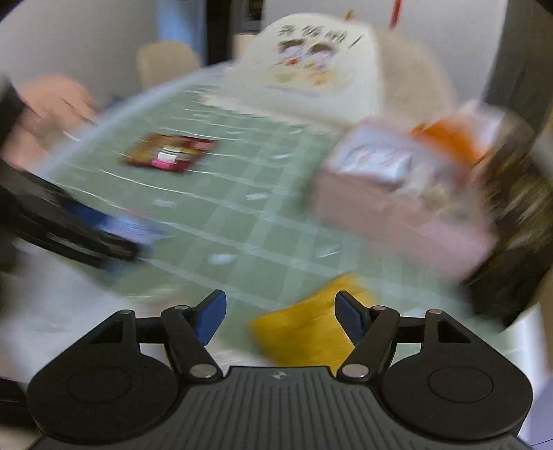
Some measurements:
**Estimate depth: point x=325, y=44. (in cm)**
Roughly 41.3 centimetres from the viewpoint.

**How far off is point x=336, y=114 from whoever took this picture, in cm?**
43.0 centimetres or so.

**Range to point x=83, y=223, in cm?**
Maybe 15.1 centimetres.

